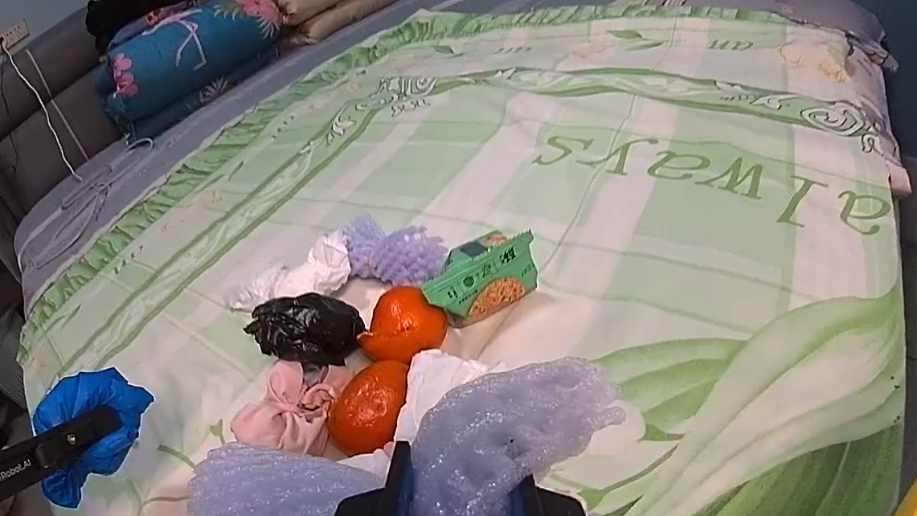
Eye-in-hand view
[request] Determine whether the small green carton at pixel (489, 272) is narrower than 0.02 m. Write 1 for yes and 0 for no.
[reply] 0
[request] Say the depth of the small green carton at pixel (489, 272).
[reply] It's roughly 306 mm from the lens.
